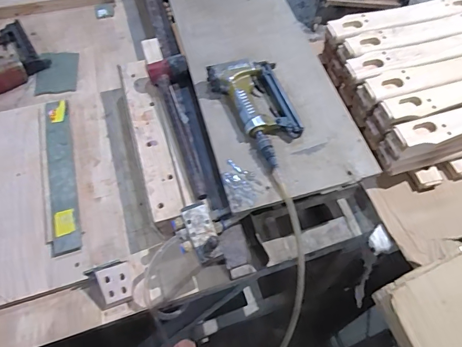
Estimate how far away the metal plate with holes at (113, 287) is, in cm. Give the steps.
Edge pixels: (110, 265), (123, 302)
Physical size ≈ 6.8 cm
Size in the image = √((123 − 110)² + (302 − 265)²) = 39 px
Focal length ≈ 370 px
Depth = focal length × physical size / size in the image = 370 × 6.8 / 39 = 64.5 cm
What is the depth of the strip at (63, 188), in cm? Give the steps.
Edge pixels: (57, 100), (67, 254)
Physical size ≈ 32.0 cm
Size in the image = √((67 − 57)² + (254 − 100)²) = 154 px
Depth = focal length × physical size / size in the image = 370 × 32.0 / 154 = 76.9 cm
